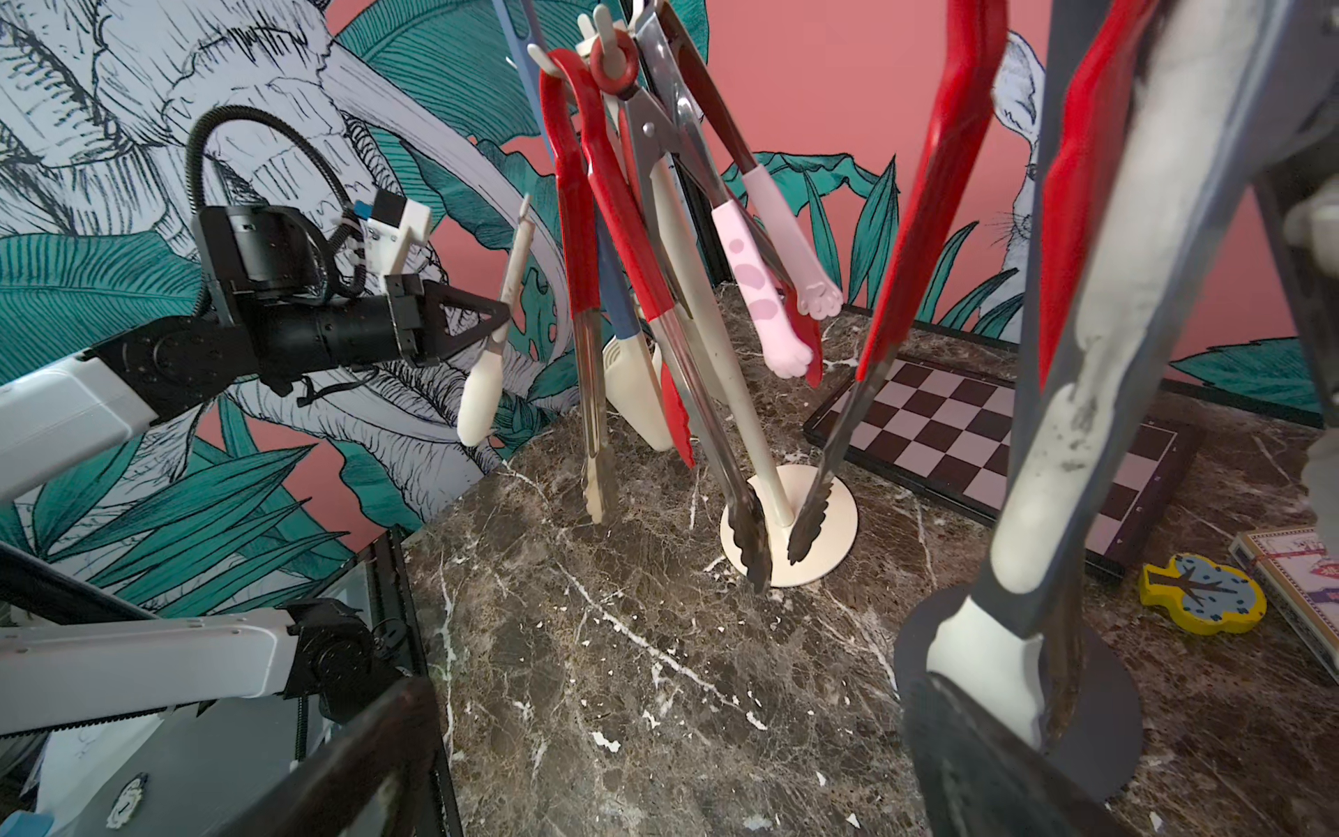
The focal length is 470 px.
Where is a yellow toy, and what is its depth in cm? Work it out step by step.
Location: (1211, 597)
Endpoints: (1188, 631), (1213, 563)
Size in the image = √((1213 − 1188)² + (631 − 563)²) = 72 px
Physical size ≈ 5.0 cm
Depth = focal length × physical size ÷ size in the image = 470 × 5.0 ÷ 72 = 32.6 cm
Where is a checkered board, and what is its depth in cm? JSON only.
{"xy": [932, 434], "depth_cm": 46.1}
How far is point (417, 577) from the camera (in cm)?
66.4
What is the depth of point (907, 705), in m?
0.095
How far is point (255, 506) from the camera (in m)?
0.655
